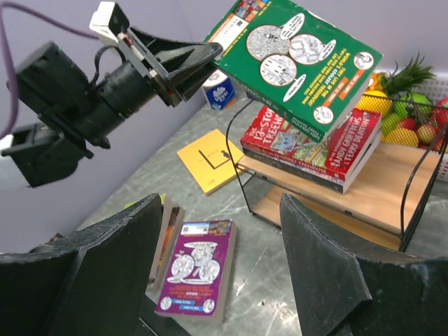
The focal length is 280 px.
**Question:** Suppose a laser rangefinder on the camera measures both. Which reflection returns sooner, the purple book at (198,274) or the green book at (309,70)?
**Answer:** the green book

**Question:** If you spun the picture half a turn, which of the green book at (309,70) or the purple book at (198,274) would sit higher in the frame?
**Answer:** the purple book

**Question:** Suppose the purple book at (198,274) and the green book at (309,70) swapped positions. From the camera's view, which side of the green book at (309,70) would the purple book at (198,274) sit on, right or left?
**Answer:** right

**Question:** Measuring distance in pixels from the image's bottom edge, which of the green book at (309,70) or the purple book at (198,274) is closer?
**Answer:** the purple book

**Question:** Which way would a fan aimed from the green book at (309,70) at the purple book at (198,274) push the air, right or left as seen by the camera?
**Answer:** left

